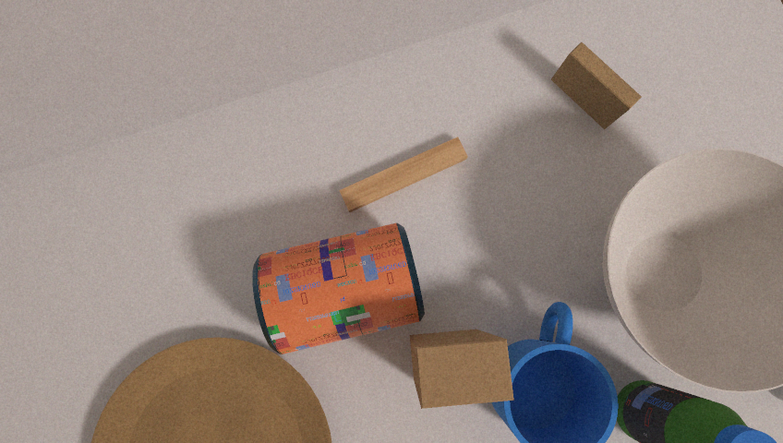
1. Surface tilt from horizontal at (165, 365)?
about 24°
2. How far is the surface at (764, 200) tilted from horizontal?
about 64°
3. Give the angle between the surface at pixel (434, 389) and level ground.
about 0°
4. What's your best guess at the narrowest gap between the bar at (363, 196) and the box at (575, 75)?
about 9.7 cm
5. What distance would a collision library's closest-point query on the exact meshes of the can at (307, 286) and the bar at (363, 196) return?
about 2.9 cm
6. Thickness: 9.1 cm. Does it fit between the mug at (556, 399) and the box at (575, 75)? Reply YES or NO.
YES
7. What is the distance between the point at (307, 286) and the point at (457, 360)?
about 11.1 cm
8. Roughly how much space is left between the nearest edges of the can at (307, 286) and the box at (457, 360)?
about 1.0 cm
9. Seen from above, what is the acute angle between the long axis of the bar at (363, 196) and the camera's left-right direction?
about 25°
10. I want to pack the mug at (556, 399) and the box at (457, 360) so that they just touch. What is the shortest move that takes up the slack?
about 0.4 cm
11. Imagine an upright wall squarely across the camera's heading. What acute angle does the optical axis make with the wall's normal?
about 81°
